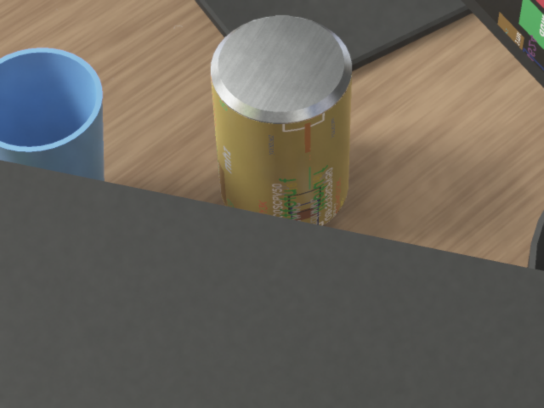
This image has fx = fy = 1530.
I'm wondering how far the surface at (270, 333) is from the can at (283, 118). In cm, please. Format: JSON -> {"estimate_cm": 31.5}
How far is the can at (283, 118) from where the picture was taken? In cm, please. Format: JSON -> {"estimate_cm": 78.1}
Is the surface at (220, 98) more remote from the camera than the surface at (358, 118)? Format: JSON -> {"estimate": false}
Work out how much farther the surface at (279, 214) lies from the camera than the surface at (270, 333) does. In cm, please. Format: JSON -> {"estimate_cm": 36.9}
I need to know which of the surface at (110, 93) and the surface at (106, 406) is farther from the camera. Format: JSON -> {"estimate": "surface at (110, 93)"}
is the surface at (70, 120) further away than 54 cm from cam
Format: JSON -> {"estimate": true}
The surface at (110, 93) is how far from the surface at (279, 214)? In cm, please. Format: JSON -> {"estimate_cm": 15.2}
